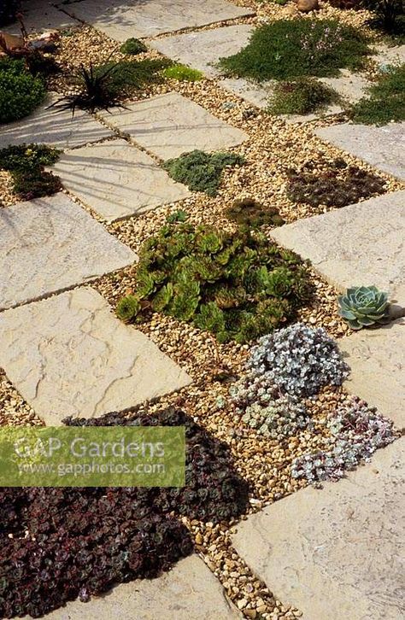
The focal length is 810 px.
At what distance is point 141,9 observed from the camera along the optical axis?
8.69 m

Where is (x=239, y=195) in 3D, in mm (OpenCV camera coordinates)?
(256, -791, 5602)

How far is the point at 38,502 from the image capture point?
135 inches

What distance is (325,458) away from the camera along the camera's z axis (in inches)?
144

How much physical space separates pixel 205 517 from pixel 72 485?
0.59 meters

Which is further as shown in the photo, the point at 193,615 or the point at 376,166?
the point at 376,166

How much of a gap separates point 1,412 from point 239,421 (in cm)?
117

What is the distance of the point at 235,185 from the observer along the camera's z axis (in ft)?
18.7

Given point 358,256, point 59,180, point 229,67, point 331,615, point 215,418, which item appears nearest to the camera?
point 331,615

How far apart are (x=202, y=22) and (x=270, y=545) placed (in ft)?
20.8

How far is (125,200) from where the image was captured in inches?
218

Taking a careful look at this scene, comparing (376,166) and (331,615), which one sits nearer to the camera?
(331,615)

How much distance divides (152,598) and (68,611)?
318 mm

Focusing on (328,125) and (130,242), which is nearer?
(130,242)

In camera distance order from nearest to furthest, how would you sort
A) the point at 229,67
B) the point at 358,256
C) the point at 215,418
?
the point at 215,418
the point at 358,256
the point at 229,67

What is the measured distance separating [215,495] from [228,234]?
1.94 meters

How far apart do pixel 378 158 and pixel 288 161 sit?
0.65m

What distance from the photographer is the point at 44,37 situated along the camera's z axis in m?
7.69

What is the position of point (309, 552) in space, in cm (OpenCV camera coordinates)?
(43, 97, 326)

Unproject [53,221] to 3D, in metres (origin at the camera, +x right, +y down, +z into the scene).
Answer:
(-0.97, -0.58, 5.32)

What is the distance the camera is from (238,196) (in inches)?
220

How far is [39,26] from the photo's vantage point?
832 centimetres

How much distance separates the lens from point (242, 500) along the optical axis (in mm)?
3514
